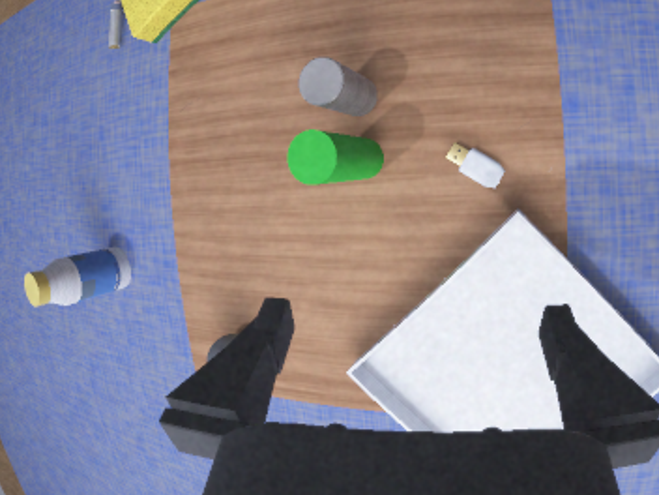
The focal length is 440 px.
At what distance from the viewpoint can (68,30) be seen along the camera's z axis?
1.433ft

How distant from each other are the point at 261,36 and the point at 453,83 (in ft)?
0.54

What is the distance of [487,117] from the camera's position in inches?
10.67

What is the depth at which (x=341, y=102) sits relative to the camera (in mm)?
254

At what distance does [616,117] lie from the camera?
0.24 meters

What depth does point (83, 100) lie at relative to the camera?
433mm

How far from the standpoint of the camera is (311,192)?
33.3 centimetres

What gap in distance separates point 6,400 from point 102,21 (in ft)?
2.37

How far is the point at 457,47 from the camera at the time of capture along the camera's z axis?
27.0cm

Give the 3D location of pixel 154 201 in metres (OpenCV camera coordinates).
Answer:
(-0.170, -0.039, 0.404)

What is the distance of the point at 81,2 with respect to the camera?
1.385ft

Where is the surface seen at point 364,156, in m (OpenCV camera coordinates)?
(0.021, -0.056, 0.267)
